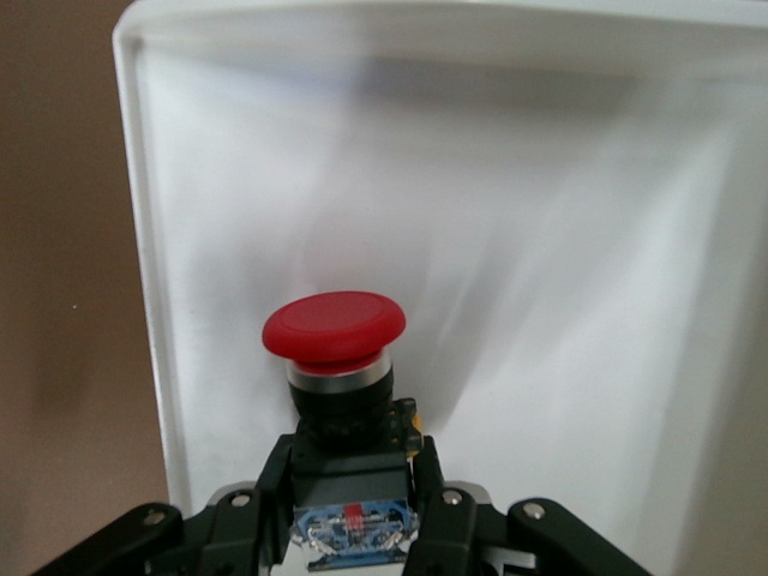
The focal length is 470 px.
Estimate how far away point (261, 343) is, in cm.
18.6
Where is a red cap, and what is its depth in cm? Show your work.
Pixel: (337, 333)
Opposite edges: (263, 332), (401, 332)
Apparent span = 401 - 263 = 138 px
True span: about 3.8 cm
Distance from the camera = focal length * true span / apparent span = 470 * 3.8 / 138 = 12.9 cm
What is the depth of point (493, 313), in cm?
19.3
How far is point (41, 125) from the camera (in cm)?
25.1
